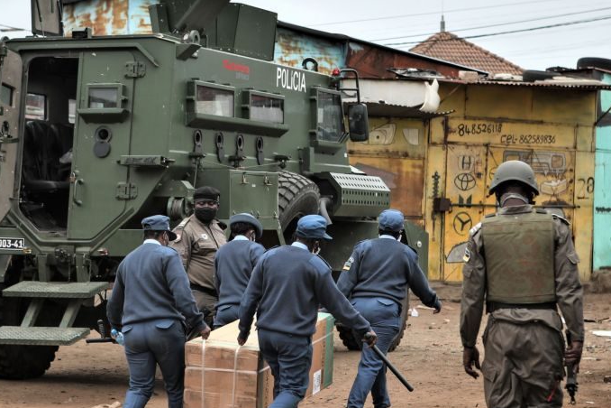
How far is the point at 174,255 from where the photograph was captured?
7.70 metres

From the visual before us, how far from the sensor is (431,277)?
828 inches

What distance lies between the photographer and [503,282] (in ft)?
20.1

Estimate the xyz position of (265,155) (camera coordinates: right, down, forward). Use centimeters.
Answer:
(-42, -50, 1200)

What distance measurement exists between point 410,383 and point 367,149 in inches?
387

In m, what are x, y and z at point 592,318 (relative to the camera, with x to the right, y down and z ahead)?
(4.58, 1.82, 18.45)

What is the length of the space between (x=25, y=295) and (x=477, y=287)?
5084mm

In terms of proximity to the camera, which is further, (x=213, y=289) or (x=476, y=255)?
(x=213, y=289)

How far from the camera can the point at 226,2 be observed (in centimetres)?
1153

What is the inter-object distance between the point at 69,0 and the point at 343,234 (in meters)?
10.1

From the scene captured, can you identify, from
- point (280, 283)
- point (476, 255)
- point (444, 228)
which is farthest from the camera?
point (444, 228)

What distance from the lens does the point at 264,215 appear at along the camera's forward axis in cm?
1093

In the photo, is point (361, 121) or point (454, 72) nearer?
point (361, 121)

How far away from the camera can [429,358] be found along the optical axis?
13.3 meters

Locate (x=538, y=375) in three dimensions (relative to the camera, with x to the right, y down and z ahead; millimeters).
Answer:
(1204, 887, 5972)

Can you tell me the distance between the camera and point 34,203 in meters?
11.4

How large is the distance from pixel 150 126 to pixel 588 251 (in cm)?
1380

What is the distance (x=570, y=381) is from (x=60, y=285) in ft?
17.5

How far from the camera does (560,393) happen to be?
19.6ft

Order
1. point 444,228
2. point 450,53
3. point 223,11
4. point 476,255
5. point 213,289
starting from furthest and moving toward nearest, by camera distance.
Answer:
point 450,53 → point 444,228 → point 223,11 → point 213,289 → point 476,255

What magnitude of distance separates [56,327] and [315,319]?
11.0 ft

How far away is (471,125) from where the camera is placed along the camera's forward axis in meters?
21.4

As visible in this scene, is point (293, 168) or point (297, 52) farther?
point (297, 52)
